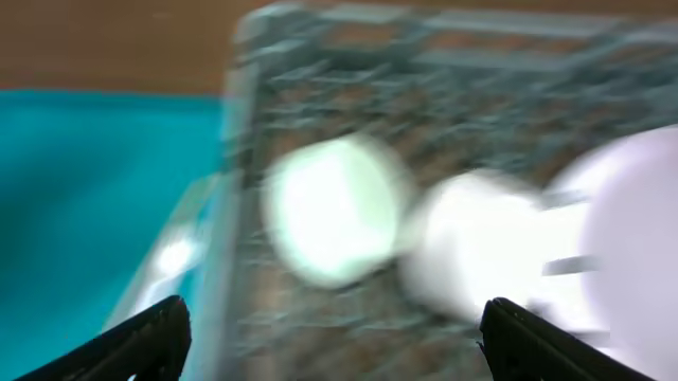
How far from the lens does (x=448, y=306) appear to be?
263 mm

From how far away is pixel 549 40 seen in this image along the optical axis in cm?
32.0

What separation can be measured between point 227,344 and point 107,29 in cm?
41.5

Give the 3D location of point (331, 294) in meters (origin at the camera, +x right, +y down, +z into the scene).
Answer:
(-0.004, 0.098, 0.317)

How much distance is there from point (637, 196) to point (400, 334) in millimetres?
218

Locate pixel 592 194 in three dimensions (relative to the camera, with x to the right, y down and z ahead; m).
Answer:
(0.211, 0.004, 0.280)

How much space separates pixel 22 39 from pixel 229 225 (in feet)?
1.36

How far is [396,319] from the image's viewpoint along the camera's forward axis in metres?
0.31

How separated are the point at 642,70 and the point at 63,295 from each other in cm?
60.6

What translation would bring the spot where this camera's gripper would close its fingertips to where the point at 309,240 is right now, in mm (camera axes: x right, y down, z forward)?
(-18, 1, 140)

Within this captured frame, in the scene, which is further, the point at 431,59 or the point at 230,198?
the point at 431,59

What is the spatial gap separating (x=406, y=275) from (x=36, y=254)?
362 mm

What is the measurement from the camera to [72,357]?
2.39 inches

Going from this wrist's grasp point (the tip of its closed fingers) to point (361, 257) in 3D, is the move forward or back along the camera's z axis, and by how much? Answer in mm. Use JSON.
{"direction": "forward", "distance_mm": 143}

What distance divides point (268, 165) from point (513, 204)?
0.734 ft

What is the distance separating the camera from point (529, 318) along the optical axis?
0.255ft

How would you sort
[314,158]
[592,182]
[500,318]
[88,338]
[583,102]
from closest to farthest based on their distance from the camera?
[500,318] → [314,158] → [592,182] → [88,338] → [583,102]

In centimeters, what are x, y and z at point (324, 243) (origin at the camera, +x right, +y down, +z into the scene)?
(-0.8, 3.7, 23.3)

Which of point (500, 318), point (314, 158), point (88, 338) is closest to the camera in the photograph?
point (500, 318)

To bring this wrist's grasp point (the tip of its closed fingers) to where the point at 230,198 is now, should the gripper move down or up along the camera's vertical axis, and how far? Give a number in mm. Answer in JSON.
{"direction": "up", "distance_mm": 28}

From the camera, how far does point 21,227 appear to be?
34.6 cm

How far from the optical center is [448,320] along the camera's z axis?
1.008ft

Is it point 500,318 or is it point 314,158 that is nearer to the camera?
point 500,318

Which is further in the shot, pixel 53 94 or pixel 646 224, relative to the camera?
pixel 53 94

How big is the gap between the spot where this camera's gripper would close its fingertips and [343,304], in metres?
0.23

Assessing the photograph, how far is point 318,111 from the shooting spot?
36.9 centimetres

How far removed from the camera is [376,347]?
306mm
